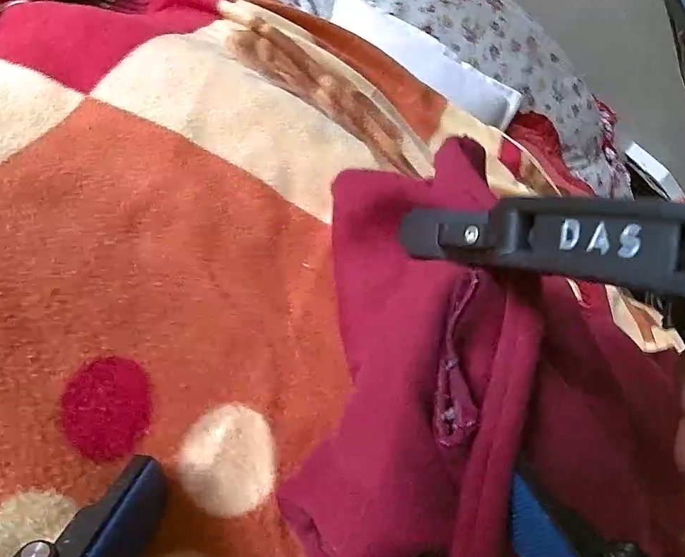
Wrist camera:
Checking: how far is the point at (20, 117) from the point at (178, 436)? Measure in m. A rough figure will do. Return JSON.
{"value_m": 0.15}

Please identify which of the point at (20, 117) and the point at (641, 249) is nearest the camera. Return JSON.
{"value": "point at (641, 249)"}

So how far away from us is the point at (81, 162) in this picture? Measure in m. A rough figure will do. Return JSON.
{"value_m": 0.15}

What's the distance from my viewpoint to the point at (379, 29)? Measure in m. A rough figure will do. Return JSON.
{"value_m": 0.70}

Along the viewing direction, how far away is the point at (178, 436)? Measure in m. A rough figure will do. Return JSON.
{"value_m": 0.11}

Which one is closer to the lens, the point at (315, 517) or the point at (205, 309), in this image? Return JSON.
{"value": "point at (315, 517)"}

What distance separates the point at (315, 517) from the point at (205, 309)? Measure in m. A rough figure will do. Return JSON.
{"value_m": 0.08}

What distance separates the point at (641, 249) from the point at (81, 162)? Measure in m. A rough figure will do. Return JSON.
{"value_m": 0.18}

